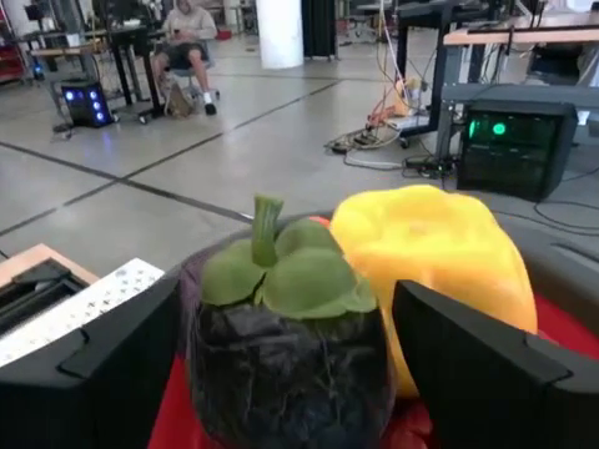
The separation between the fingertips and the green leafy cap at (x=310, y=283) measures 1.5 centimeters.
